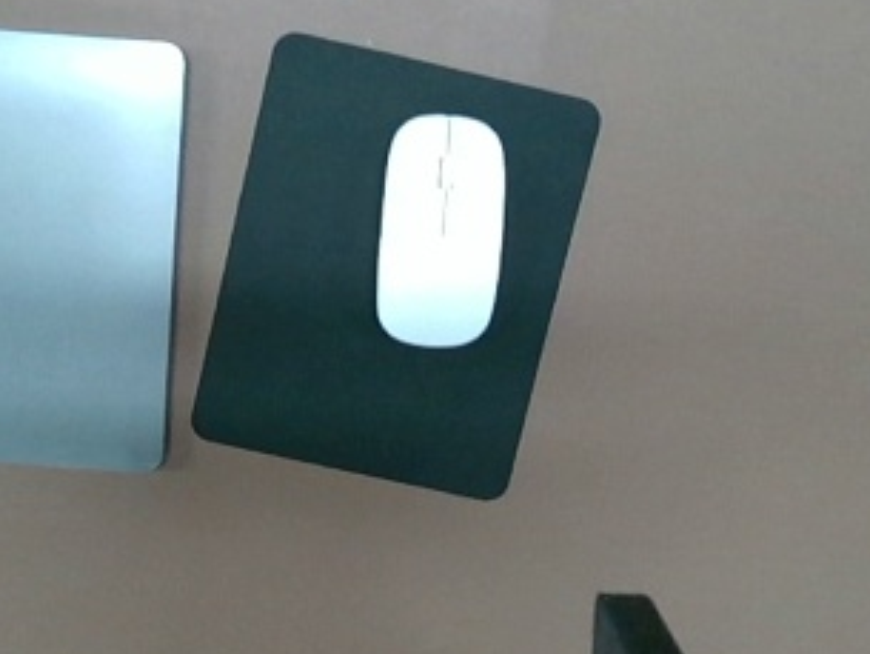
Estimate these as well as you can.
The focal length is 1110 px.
Planning a pinch grasp on the white mouse located at column 449, row 181: how wide is it? [millimetres]
=> 58
What's the physical length of the white mouse located at column 449, row 181? [millimetres]
=> 115
